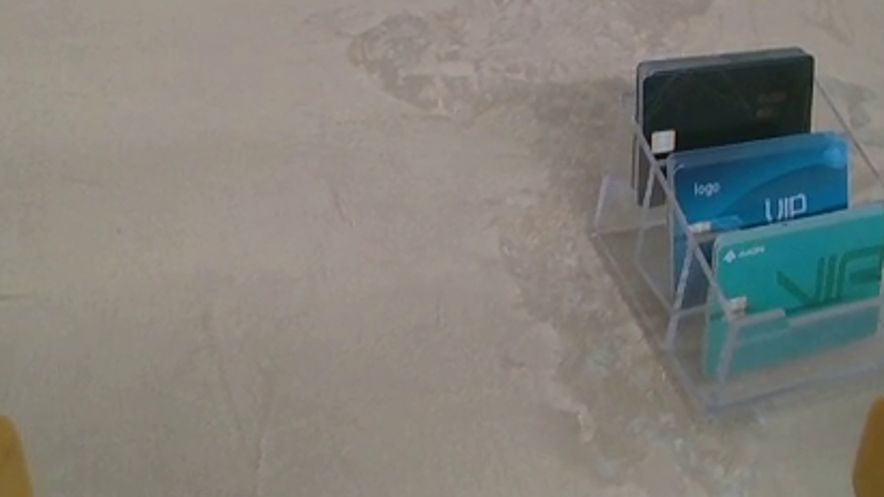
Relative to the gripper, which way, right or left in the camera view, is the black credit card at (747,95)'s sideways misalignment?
Right
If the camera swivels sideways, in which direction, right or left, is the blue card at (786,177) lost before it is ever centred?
Left
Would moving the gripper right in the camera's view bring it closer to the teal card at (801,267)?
Yes
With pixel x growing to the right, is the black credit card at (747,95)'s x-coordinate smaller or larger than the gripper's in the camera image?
Larger
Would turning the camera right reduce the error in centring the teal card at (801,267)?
Yes
